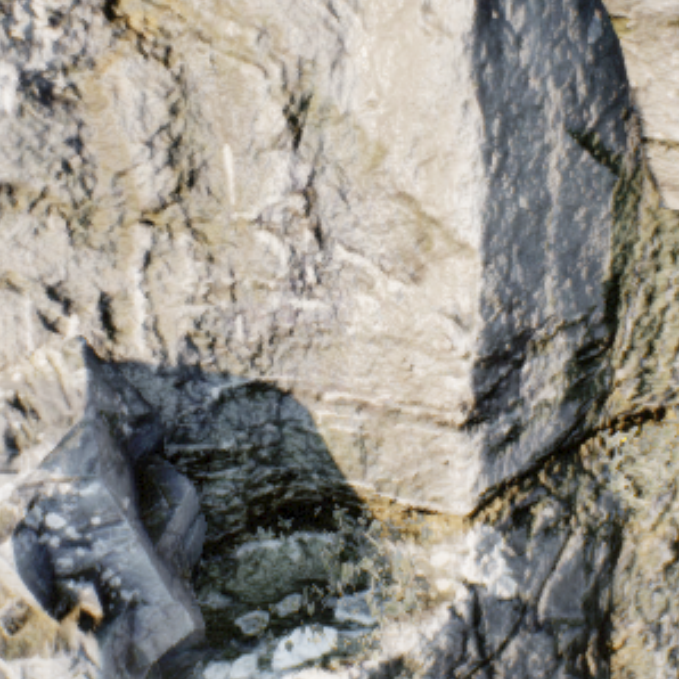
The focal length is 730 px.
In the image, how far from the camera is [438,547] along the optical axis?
305 inches

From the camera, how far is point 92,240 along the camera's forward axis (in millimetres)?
6300

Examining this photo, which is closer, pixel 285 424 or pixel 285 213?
pixel 285 213

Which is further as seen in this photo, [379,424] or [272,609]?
[272,609]

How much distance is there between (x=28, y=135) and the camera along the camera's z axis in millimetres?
5897

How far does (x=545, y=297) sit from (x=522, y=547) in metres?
2.79

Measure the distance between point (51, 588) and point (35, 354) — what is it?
1.99 metres

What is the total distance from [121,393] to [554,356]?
4.03m

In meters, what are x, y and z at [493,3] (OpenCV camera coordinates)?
(1.13, -2.48, 5.11)

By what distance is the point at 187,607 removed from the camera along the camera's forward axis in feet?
23.4

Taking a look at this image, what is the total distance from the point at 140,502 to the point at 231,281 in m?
2.16

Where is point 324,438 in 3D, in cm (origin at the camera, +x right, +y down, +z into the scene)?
(-16, 90, 725)

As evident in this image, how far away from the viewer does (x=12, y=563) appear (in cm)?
581

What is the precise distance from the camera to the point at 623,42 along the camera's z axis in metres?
5.78

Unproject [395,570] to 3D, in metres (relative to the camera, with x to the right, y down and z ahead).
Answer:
(0.54, 2.25, 7.79)

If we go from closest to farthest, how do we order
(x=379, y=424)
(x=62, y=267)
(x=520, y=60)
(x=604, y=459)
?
(x=520, y=60) < (x=62, y=267) < (x=379, y=424) < (x=604, y=459)

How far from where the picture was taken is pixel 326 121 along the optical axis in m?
5.70

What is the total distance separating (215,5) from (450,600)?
6.05m

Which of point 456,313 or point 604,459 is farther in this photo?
point 604,459

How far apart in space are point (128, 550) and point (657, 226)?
18.2 ft

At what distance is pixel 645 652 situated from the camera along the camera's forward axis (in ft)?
31.5

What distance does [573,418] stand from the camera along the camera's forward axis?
7558mm

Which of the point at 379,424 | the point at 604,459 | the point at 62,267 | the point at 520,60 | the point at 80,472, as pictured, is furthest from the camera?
the point at 604,459
